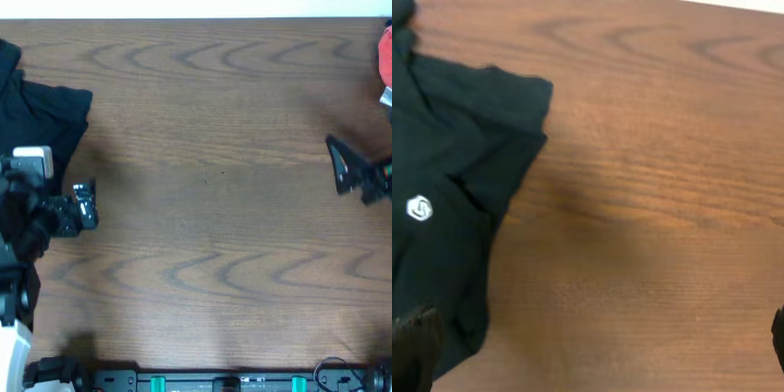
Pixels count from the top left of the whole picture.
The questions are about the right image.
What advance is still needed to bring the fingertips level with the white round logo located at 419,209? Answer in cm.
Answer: It's 16.3 centimetres.
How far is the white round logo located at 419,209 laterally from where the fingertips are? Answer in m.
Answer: Estimate: 0.143 metres to the left.
